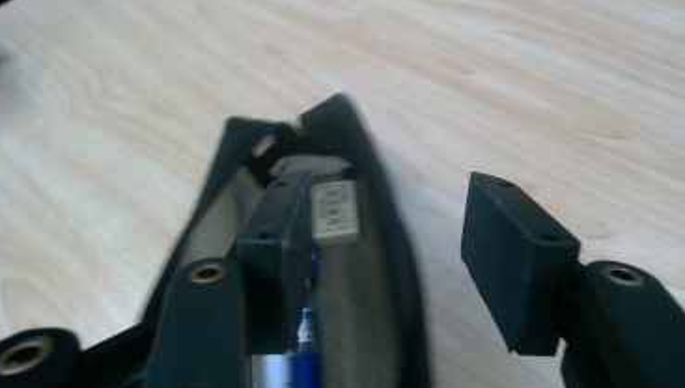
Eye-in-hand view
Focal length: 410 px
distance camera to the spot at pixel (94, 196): 0.26 m
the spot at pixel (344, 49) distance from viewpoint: 0.30 m
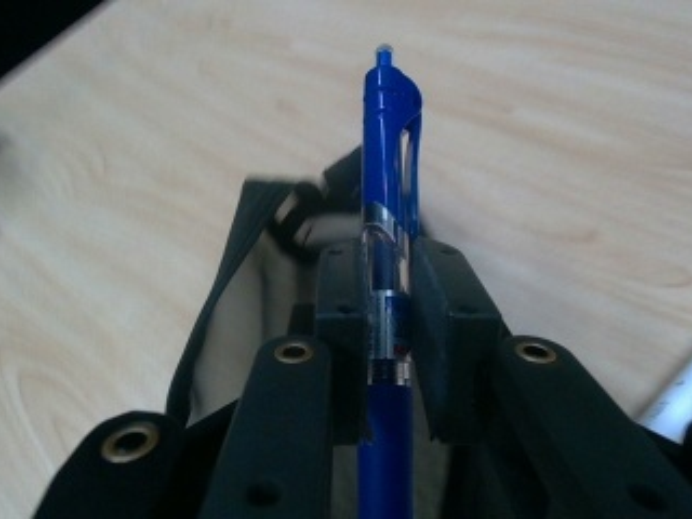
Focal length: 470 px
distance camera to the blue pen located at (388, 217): 0.12 m
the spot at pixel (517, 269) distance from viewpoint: 0.22 m
